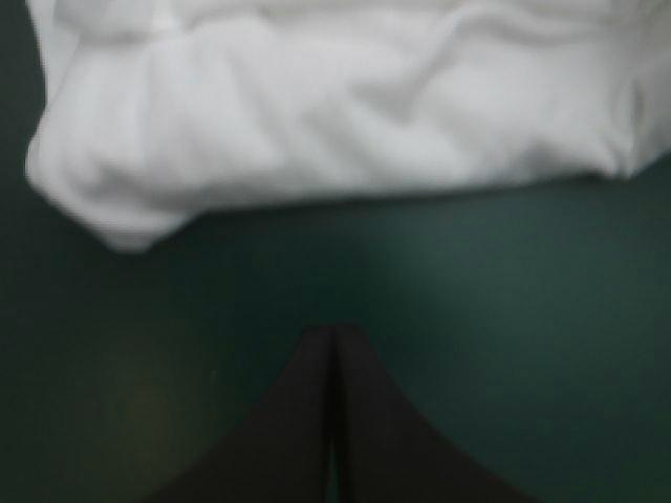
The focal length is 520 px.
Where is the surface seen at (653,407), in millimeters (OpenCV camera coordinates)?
(126, 71, 205)

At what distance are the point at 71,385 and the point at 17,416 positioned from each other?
1.08 inches

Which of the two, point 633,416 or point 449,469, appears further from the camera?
point 633,416

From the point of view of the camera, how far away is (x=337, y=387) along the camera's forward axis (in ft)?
0.325

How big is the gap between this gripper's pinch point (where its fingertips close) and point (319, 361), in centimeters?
2.4

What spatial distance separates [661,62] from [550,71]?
4.0 cm

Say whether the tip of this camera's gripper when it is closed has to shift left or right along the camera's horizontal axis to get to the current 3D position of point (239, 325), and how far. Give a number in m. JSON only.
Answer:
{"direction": "left", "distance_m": 0.039}

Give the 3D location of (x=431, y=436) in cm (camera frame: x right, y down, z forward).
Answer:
(1.4, 3.0, 7.4)

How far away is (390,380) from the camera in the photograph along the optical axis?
9.1cm

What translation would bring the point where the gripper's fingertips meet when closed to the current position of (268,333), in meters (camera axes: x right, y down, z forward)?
(-0.027, 0.013, 0.093)

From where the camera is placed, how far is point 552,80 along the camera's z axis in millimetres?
205

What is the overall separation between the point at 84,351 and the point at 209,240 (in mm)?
70

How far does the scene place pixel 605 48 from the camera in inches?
8.10

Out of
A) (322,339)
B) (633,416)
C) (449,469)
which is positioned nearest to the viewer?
(449,469)

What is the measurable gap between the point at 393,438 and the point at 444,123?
6.00 inches

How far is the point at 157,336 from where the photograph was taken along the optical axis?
0.216m

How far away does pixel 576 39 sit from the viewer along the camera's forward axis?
20.6cm

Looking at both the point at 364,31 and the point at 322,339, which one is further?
the point at 364,31

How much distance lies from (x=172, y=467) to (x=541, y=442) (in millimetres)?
150

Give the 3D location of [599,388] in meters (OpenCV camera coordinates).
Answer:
(0.105, 0.064, 0.206)

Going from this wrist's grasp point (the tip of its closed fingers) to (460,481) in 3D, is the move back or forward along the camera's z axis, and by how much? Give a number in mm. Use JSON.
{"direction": "back", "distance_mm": 58}

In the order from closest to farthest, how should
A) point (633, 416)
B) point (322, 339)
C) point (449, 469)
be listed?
point (449, 469)
point (322, 339)
point (633, 416)

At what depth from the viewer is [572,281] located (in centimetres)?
20.6

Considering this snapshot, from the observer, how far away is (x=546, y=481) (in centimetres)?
20.8

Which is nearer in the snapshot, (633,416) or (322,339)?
(322,339)

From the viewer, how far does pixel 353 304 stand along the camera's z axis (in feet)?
0.692

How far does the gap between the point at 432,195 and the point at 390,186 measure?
0.058ft
